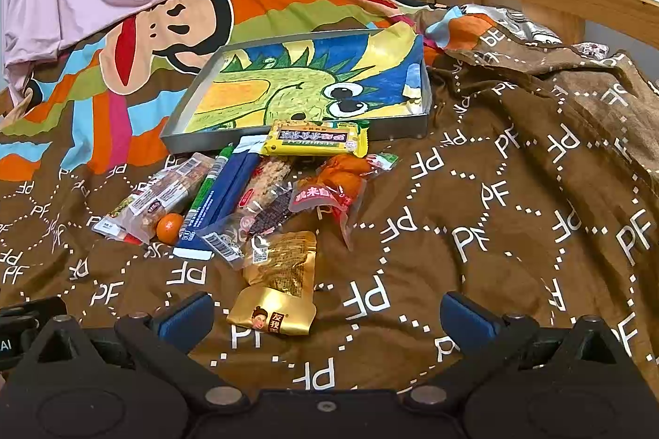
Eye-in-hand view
Cutting away the image from the top down, is the gold pouch gone before the blue packet located at (215,206)?
Answer: no
For a viewer looking at a mirror reflection of this photo, which item sits on the right-hand side, the blue packet located at (215,206) or the yellow bar?
Answer: the blue packet
Suppose the picture is mirrored left-to-right. Is the blue packet located at (215,206) then to the left or right of the yellow bar?
Answer: right
